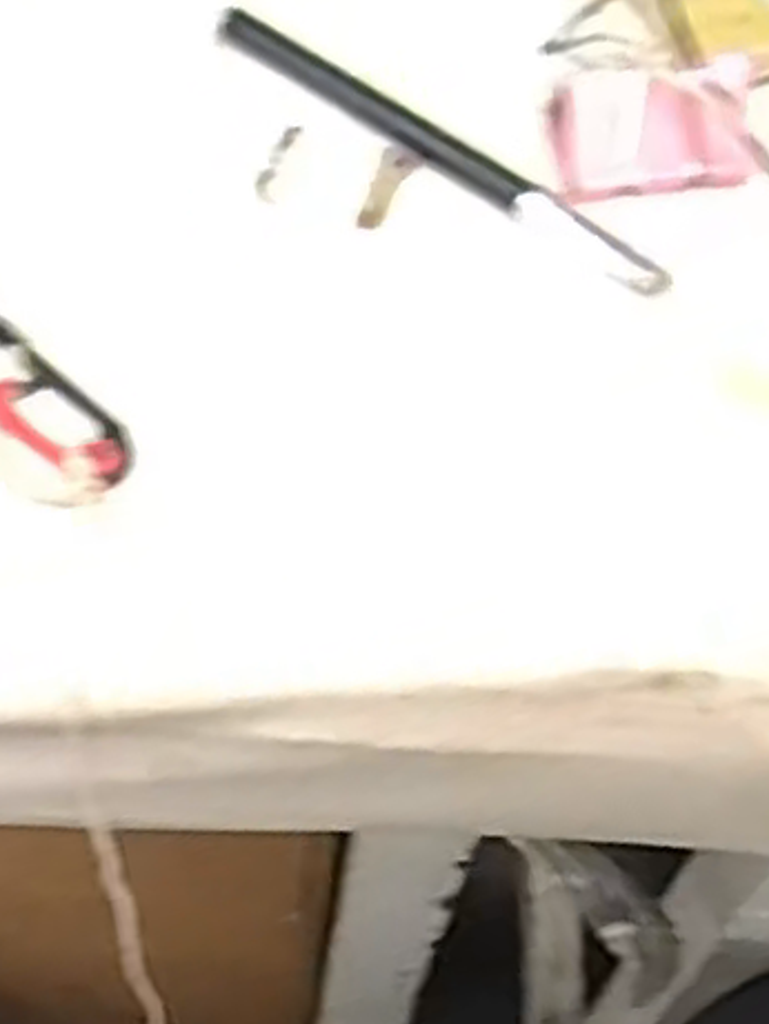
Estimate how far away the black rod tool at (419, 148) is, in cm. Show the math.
Edges: (221, 18), (668, 289)
Physical span across the line of sight: about 14.5 cm
Span in pixels = sqrt((668 - 221)^2 + (289 - 18)^2) = 523 px
Focal length: about 1480 px
Distance = focal length * physical span / span in pixels = 1480 * 14.5 / 523 = 41.0 cm
